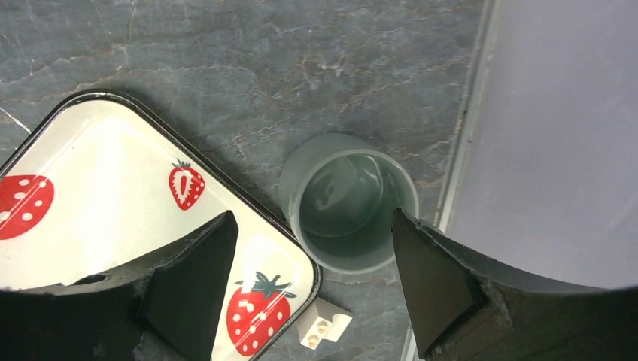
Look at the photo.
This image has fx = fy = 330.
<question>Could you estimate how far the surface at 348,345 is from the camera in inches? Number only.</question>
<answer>13.7</answer>
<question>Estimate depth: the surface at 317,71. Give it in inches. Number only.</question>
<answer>11.2</answer>
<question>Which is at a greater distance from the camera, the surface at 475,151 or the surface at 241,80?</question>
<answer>surface at 475,151</answer>
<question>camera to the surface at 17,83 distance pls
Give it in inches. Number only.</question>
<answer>9.8</answer>
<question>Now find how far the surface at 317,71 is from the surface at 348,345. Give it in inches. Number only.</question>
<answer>11.1</answer>
